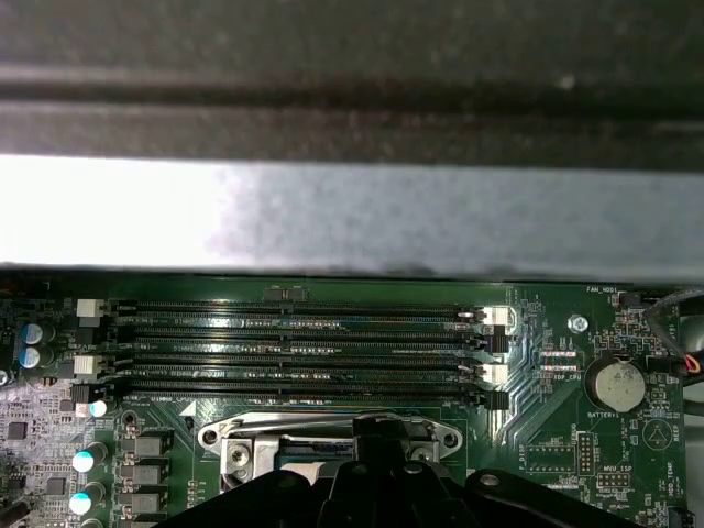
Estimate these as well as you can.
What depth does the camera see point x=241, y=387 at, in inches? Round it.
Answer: Maybe 7 in.
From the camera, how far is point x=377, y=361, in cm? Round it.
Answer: Maybe 17 cm.
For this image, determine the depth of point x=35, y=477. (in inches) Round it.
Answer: That's 7 in.
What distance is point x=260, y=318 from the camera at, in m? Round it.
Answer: That's 0.17 m.
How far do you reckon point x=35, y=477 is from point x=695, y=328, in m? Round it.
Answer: About 0.28 m.
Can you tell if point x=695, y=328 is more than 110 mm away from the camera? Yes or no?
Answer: yes
